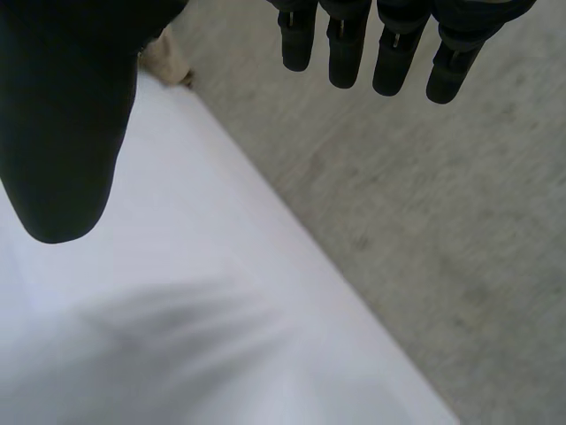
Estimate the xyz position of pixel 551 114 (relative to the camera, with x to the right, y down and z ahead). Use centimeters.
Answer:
(42.7, -14.9, 54.2)

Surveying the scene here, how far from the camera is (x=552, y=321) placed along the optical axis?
1.699 feet

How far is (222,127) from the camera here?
0.83 m

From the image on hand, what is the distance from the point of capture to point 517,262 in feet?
1.78

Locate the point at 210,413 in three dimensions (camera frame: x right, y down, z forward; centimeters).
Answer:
(-4.4, 12.8, 21.7)

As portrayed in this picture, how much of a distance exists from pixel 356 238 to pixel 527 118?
1.118ft

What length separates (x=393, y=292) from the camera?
0.62 metres

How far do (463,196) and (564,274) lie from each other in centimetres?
18.1

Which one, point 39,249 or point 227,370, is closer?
point 39,249

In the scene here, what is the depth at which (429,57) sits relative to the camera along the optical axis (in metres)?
0.63

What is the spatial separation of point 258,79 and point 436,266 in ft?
1.78

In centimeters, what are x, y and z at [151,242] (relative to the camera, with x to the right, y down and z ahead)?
(-11.0, 2.8, 29.9)

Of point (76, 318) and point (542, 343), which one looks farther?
point (542, 343)

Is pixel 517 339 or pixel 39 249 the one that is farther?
pixel 517 339

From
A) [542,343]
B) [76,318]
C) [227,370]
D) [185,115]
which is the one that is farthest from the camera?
[185,115]

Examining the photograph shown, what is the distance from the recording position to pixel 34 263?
20.4cm

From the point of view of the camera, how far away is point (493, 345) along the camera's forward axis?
54.8 cm

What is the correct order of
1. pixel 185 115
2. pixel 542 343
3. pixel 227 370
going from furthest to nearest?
pixel 185 115, pixel 542 343, pixel 227 370

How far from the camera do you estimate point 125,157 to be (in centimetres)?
37.1

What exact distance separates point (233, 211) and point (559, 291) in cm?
50.0

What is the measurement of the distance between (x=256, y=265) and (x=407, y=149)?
0.38 meters

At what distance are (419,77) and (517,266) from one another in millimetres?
364

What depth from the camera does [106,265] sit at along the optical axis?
9.55 inches
